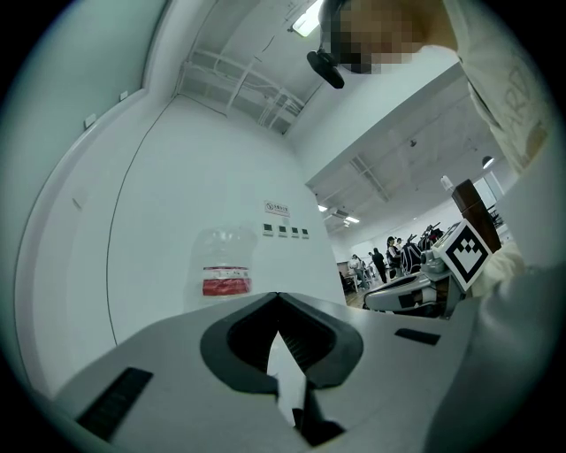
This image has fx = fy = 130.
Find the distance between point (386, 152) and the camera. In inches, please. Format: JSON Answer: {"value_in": 114.8}
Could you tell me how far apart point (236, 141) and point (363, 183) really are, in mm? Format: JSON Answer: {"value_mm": 4254}
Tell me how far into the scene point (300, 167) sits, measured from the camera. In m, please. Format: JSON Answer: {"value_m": 1.860}
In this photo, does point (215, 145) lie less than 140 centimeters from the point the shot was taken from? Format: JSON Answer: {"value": true}
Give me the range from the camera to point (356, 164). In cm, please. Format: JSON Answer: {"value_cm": 324.2}
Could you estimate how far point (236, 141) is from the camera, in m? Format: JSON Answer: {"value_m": 1.241}
